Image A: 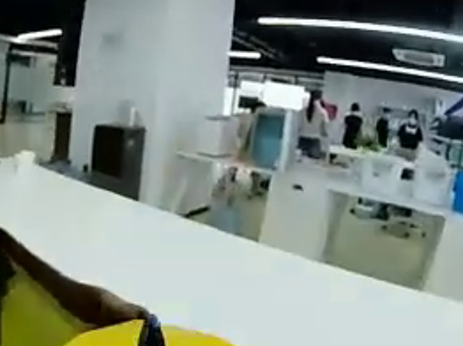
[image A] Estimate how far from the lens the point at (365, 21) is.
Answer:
14.7 ft
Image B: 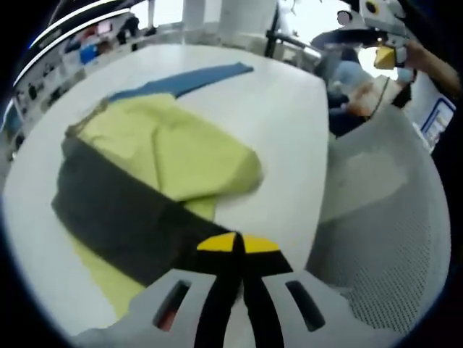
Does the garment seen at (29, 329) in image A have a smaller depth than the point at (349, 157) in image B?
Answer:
Yes
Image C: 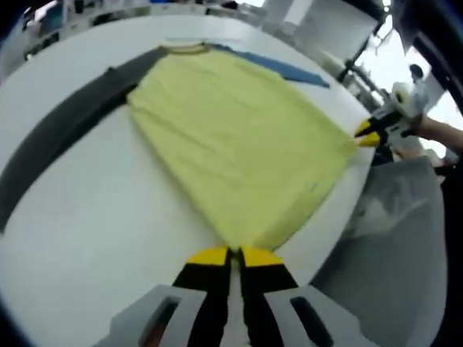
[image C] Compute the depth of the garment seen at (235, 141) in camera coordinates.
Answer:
0.6 ft
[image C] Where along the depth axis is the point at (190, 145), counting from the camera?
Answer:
0.6 ft
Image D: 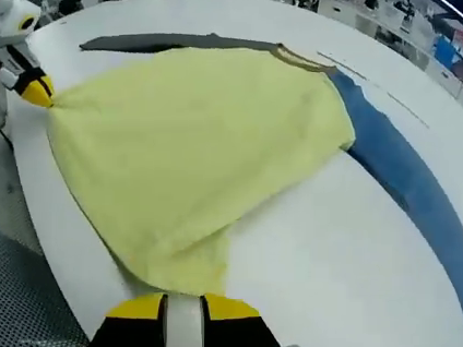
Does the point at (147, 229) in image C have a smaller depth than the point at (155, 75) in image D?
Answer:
Yes
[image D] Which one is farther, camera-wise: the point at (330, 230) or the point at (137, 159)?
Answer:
The point at (137, 159)
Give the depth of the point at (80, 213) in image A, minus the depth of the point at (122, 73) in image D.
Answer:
2.5 ft
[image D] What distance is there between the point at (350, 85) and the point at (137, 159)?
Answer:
1.2 ft
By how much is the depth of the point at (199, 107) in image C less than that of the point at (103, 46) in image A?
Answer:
9.3 ft
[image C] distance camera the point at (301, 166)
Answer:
0.7 ft
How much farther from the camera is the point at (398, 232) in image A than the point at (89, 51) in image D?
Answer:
11.9 ft
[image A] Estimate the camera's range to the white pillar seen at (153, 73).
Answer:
9.2 ft
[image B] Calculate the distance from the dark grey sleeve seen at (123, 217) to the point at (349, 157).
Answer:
1.1 ft
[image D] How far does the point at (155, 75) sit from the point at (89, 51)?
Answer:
0.9 ft
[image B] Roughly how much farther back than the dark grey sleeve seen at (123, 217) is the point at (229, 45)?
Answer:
10.7 ft
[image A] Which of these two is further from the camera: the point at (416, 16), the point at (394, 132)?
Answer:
The point at (394, 132)
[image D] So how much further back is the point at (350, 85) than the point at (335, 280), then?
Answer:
0.6 ft
